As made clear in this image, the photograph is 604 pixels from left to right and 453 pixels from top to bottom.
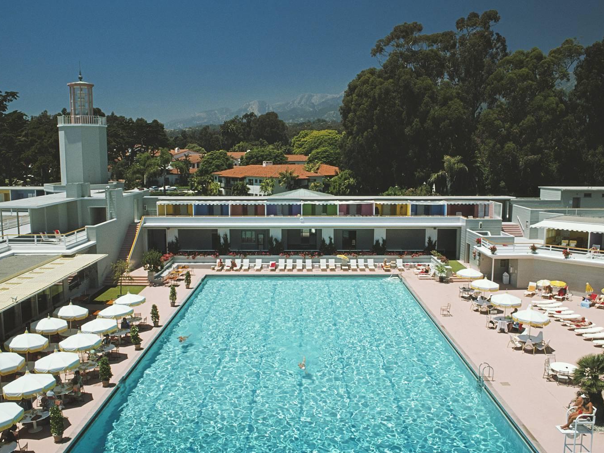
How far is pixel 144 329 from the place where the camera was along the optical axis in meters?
23.5

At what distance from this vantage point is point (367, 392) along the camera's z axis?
1826 cm

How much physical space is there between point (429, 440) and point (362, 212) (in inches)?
962

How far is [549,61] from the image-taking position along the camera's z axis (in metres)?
50.6

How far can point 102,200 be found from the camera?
33.9m

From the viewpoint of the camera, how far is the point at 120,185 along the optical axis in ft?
122

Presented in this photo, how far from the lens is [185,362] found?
20596 mm

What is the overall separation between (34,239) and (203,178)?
36049 mm

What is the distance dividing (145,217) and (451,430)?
89.7 feet

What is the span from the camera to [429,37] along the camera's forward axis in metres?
61.8

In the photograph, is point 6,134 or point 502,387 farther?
point 6,134

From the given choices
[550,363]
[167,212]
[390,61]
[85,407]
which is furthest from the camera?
[390,61]

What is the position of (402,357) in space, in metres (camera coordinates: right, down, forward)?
(4.11, 5.34, 21.12)

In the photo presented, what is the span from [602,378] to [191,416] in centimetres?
1246

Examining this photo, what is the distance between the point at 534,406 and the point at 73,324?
62.6 ft

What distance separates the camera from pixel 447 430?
15.8m

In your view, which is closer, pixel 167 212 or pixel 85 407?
pixel 85 407

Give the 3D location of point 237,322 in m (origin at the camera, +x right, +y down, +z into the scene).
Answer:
(-3.14, 4.69, 25.28)

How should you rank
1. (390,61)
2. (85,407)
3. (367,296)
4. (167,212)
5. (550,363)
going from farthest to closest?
1. (390,61)
2. (167,212)
3. (367,296)
4. (550,363)
5. (85,407)

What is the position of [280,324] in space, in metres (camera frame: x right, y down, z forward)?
(-1.04, 4.74, 24.96)

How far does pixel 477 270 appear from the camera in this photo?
32.8 meters

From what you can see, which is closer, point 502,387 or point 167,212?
point 502,387

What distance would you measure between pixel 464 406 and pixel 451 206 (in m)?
23.2
